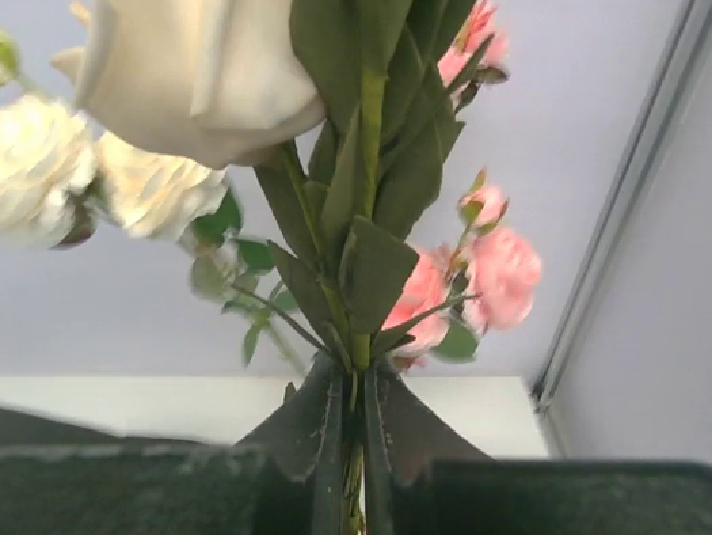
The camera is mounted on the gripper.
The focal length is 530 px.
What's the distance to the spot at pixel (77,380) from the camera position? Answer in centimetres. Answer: 77.8
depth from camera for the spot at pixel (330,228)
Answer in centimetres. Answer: 10.3
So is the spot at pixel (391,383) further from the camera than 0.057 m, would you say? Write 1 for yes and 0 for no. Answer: 1
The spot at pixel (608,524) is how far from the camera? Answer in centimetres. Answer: 3.0
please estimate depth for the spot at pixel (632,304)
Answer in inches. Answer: 23.9
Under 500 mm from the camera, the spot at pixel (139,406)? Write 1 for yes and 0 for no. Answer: 0
